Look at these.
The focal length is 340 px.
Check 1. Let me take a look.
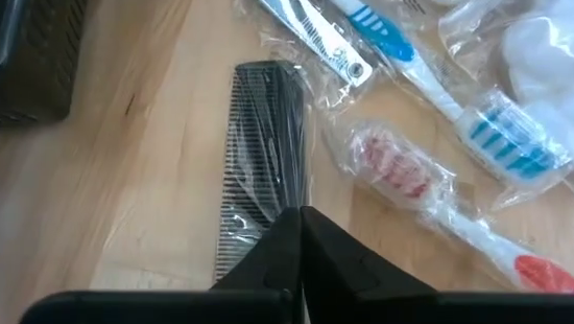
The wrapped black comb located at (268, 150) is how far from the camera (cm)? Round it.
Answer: 14 cm.
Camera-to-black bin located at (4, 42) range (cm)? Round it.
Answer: 9 cm.
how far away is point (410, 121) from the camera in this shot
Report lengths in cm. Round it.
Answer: 15 cm.
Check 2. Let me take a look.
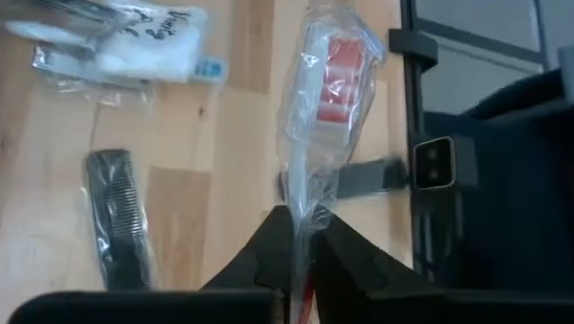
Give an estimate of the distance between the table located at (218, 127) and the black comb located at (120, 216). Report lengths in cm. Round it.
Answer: 10 cm.
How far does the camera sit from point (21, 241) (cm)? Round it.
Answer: 21 cm.
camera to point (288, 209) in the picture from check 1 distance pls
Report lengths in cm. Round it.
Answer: 10 cm.
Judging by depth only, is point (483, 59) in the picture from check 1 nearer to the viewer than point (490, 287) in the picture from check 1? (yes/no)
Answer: No.
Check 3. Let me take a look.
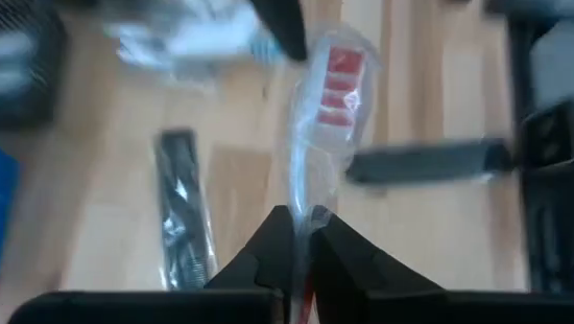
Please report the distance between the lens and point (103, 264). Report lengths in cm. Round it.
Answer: 23 cm.
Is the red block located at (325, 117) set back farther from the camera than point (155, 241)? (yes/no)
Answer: No.
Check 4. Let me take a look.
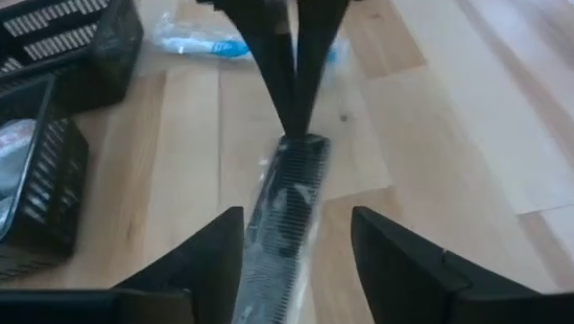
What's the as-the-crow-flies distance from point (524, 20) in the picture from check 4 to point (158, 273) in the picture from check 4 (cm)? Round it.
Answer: 25 cm.
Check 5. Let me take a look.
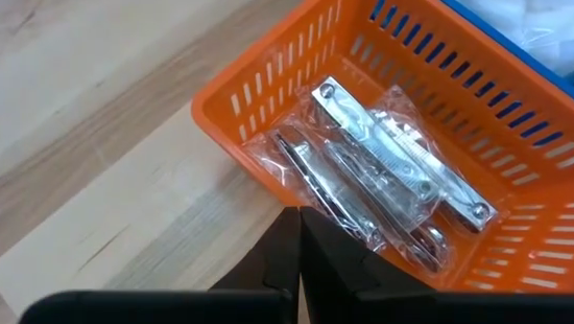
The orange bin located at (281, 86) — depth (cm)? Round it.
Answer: 17 cm.
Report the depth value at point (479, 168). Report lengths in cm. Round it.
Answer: 19 cm.
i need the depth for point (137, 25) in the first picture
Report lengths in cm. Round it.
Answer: 16 cm.
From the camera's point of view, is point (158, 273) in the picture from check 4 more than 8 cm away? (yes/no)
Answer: No.
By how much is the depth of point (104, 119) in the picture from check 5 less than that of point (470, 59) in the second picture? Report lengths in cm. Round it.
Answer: 145 cm.
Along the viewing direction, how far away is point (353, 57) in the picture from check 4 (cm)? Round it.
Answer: 23 cm.
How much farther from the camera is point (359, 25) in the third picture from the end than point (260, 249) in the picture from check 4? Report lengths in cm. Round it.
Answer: 13 cm.
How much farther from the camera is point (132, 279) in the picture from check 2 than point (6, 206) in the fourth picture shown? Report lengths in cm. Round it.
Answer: 4 cm.
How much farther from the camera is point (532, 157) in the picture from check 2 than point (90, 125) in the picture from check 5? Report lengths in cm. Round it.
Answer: 46 cm.
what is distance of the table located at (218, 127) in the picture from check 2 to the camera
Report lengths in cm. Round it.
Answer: 28 cm.
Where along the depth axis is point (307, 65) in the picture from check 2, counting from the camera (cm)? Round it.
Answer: 10 cm.
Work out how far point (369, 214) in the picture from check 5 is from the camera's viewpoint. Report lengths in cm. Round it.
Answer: 17 cm.
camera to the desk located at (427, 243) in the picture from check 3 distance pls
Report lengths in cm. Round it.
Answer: 24 cm.
